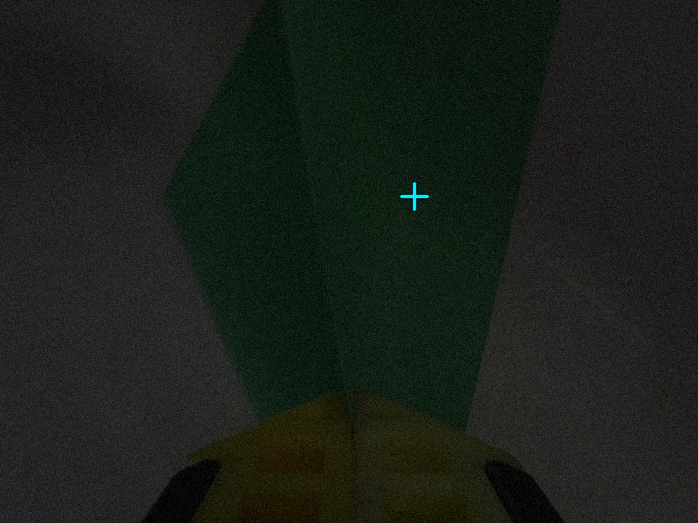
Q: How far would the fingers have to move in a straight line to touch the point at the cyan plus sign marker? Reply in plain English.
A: From the fingertips, the distance to the point at the cyan plus sign marker comes to 60 millimeters.
